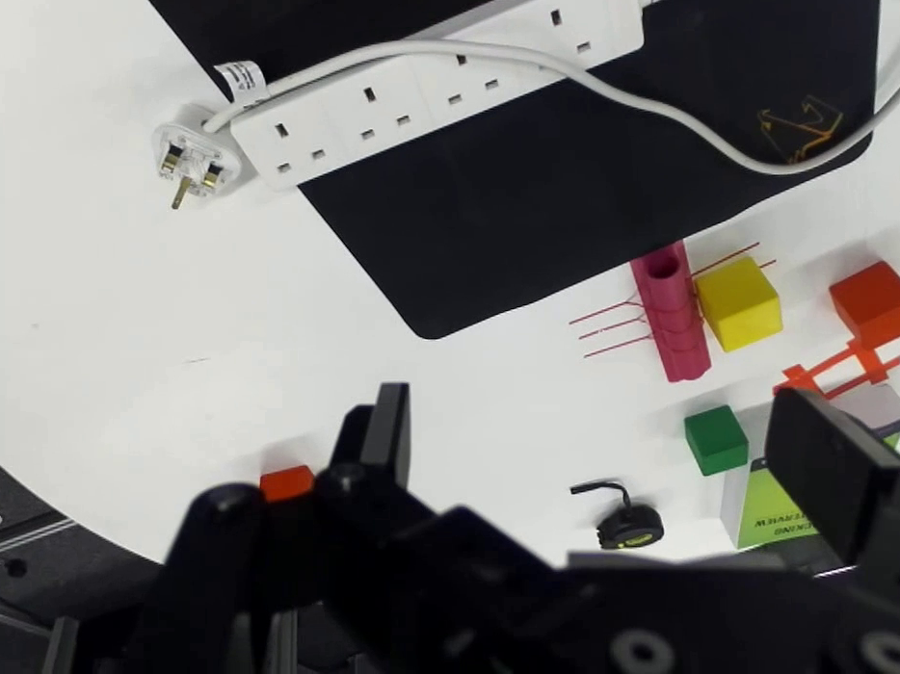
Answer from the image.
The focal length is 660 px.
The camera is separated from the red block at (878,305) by 563 millimeters.
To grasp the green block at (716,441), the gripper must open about 58 millimeters.
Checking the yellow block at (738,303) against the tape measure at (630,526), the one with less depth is the yellow block.
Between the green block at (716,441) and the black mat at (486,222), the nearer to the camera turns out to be the black mat.
